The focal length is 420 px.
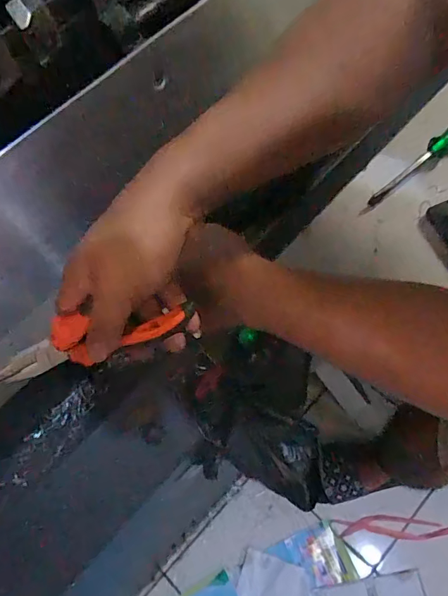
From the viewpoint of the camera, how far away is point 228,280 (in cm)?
32.7

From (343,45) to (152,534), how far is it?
914mm

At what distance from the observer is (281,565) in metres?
0.820

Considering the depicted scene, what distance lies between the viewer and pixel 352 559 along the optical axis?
2.657 feet

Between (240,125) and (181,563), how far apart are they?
0.880 meters

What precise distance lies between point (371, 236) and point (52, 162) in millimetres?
272

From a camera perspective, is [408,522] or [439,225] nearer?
[439,225]

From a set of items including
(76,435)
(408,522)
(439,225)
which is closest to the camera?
(439,225)

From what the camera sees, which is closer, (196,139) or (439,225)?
(196,139)

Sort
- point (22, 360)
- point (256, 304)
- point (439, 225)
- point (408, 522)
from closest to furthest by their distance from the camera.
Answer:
point (22, 360) → point (256, 304) → point (439, 225) → point (408, 522)

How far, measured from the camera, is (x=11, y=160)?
0.300 meters

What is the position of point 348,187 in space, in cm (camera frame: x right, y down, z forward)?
(12.2, -10.6, 41.2)

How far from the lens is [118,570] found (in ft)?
2.756

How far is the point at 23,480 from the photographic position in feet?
1.511

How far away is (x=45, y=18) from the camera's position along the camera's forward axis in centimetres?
30.0

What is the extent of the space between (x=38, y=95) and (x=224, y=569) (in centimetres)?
88.5

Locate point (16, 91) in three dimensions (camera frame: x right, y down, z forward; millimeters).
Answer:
(-141, -140, 305)

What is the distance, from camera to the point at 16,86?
0.304m

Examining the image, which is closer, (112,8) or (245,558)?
(112,8)

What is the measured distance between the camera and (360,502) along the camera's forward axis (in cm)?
84.8

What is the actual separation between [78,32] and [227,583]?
92.7 centimetres

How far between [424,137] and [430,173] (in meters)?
0.044

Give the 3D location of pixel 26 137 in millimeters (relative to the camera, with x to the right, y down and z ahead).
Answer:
(-132, -107, 297)
